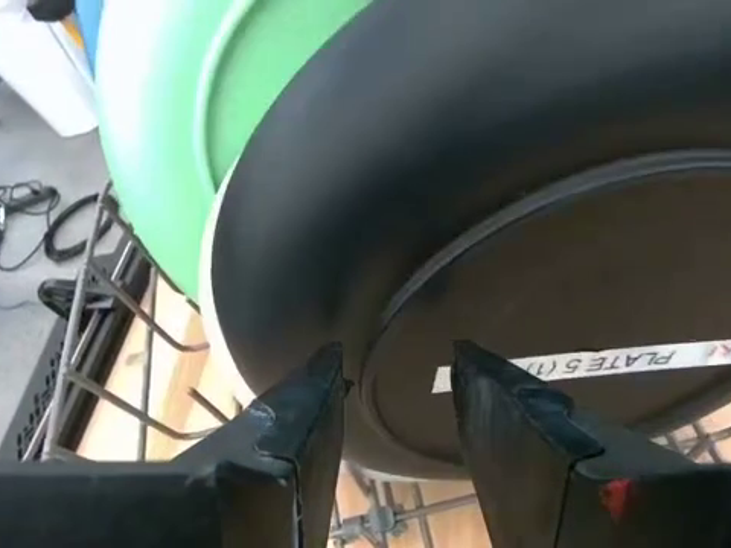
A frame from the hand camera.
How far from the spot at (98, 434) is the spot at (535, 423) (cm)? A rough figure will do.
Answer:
35 centimeters
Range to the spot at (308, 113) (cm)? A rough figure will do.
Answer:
11 centimeters
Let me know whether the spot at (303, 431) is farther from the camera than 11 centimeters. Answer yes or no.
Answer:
no
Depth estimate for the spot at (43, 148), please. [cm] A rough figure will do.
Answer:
225 centimeters
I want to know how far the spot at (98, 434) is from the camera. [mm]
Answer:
334 millimeters
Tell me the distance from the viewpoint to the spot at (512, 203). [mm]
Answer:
110 millimeters
